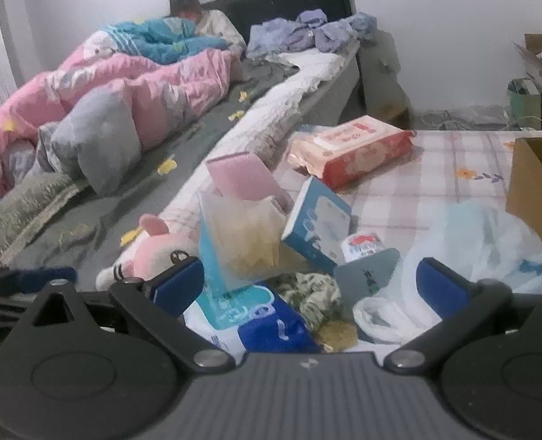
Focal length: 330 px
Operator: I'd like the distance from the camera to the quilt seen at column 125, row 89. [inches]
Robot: around 28.3 in
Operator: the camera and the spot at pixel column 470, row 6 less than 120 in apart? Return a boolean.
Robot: true
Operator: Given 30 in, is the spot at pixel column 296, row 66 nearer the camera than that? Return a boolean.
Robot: false
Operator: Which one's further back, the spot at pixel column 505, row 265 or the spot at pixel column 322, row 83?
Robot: the spot at pixel column 322, row 83
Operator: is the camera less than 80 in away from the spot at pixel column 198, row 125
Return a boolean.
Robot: true
